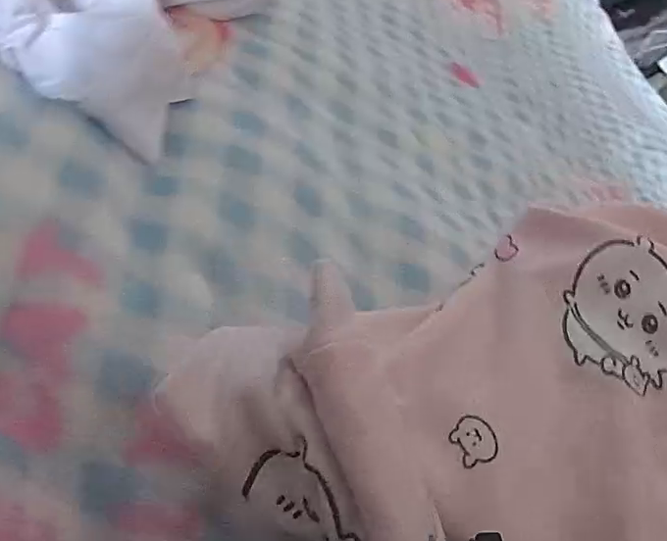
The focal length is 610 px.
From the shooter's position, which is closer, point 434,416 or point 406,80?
point 434,416

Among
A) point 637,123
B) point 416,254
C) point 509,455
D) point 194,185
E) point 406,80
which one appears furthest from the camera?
point 637,123

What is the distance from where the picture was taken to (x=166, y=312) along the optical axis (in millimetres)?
167

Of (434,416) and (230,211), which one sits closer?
(434,416)

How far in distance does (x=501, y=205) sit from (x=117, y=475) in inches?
12.54

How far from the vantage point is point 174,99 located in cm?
23.1

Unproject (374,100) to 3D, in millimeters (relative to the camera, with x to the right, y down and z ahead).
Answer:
(22, -106, 363)

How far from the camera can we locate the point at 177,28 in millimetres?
280

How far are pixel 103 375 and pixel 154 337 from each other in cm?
2.0

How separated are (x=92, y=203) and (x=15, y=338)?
2.10 inches

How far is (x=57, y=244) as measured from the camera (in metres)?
0.154

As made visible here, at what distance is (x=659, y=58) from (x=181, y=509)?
5.487 feet

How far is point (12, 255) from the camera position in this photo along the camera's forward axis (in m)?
0.144

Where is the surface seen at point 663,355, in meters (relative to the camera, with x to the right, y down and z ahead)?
(0.084, 0.019, 0.137)

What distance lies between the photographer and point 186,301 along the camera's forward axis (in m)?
0.175

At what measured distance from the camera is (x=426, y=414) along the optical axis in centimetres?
12.3

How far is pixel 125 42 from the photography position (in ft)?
0.633

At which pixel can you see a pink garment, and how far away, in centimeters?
(581, 393), 13.2 centimeters
